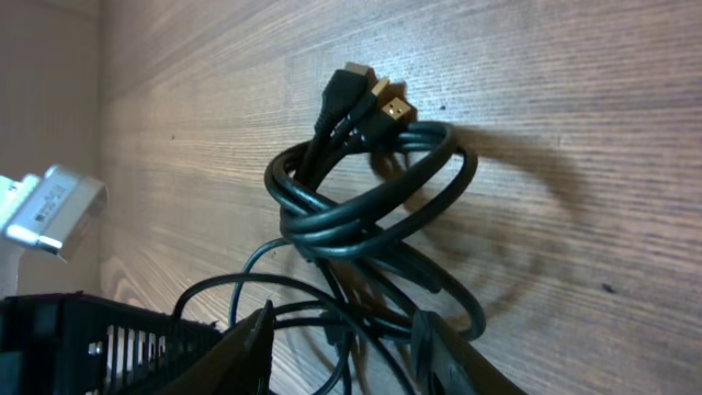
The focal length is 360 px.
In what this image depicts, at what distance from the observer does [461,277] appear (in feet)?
0.57

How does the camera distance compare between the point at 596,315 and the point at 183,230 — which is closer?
the point at 596,315

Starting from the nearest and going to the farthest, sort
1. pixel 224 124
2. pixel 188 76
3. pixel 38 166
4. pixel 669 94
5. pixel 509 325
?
pixel 669 94 < pixel 509 325 < pixel 224 124 < pixel 188 76 < pixel 38 166

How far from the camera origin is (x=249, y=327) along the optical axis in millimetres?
79

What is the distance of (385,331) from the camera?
202mm

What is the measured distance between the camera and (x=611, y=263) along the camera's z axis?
0.434ft

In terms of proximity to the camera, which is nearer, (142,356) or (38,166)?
(142,356)

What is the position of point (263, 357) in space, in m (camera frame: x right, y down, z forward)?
(-0.020, 0.038, 0.084)

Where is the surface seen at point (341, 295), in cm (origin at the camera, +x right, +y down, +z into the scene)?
(-0.4, 6.2, 22.4)

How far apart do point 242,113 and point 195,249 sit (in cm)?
17.0

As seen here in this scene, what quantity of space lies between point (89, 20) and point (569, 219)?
84.1 cm

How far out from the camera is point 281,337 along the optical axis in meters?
0.28

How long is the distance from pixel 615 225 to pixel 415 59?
4.71 inches

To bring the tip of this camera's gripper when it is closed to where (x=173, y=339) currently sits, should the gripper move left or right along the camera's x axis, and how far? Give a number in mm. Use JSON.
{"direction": "left", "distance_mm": 92}

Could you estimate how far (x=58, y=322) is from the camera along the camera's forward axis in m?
0.15

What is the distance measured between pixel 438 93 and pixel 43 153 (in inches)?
29.59

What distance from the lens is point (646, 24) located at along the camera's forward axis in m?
0.12

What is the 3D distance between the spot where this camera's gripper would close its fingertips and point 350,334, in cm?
13.5

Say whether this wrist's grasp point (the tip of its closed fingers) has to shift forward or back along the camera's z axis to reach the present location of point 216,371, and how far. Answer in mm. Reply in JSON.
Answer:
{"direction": "back", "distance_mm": 34}

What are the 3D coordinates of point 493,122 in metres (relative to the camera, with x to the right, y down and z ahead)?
(0.066, -0.034, 0.161)

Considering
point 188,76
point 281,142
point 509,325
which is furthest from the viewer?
point 188,76

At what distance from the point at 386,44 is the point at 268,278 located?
0.586 ft

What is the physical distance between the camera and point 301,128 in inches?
10.09

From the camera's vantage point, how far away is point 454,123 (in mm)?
174

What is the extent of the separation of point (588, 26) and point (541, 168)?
0.183 feet

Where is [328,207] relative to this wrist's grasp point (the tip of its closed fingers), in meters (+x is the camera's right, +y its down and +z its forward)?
(-0.007, -0.031, 0.040)

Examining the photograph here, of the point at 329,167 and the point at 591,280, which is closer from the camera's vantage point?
the point at 591,280
